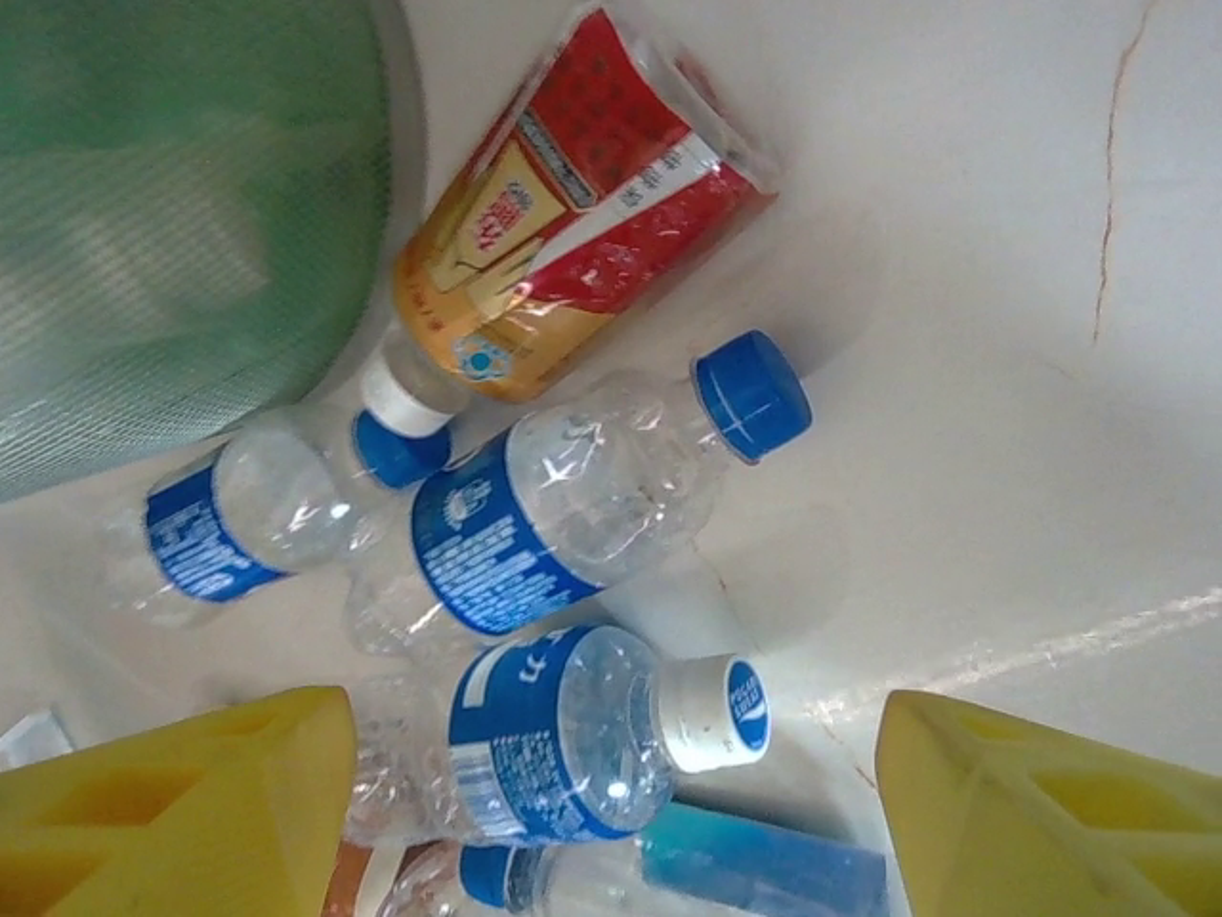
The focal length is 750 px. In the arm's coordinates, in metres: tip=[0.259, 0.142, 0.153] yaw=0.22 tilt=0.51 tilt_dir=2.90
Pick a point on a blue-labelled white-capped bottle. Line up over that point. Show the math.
Blue-labelled white-capped bottle: at (573, 736)
Going straight down, the gripper lands at: (832, 469)
Gap right in the image ~ -0.055 m
Gap up in the image ~ -0.070 m
Image right, in the arm's axes = (cos(yaw), sin(yaw)) = (cos(0.22), sin(0.22)) = (0.976, 0.218)
Image up, in the arm's axes = (-sin(yaw), cos(yaw)) = (-0.218, 0.976)
Move = gap right * image right + gap up * image up = -0.055 * (0.976, 0.218) + (-0.070) * (-0.218, 0.976) = (-0.038, -0.080) m
New position = tip + move = (0.259, 0.142) + (-0.038, -0.080) = (0.221, 0.062) m
Length of the move = sqrt((-0.038)**2 + (-0.080)**2) = 0.089 m
Lined up before moving (within 0.02 m)? 0.089 >= 0.02, so no
